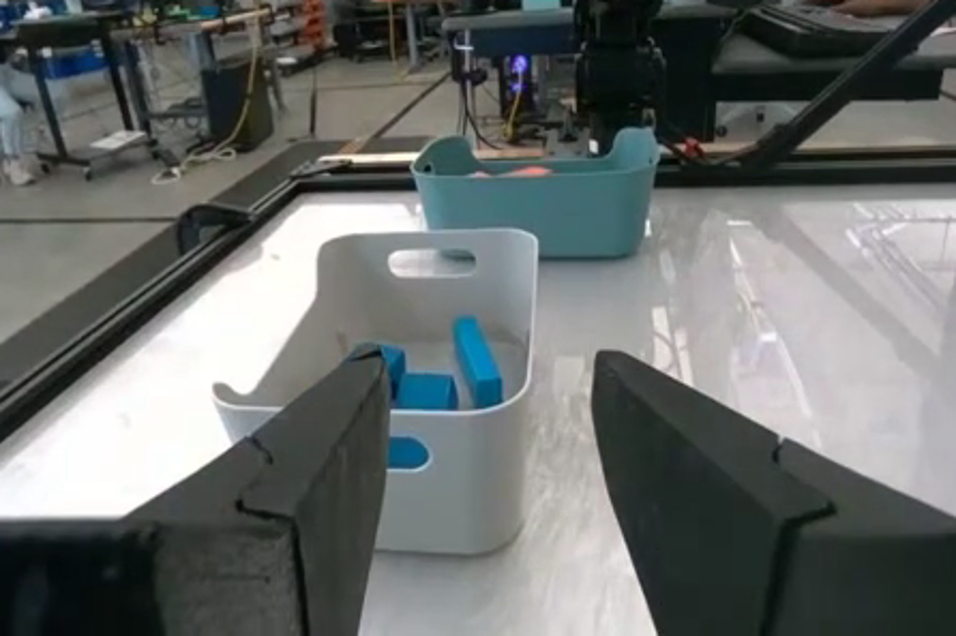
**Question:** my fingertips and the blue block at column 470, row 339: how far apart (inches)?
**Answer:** 12.4 inches.

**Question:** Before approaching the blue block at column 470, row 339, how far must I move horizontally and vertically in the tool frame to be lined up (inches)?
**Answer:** 0.5 inches to the right / 5.3 inches down.

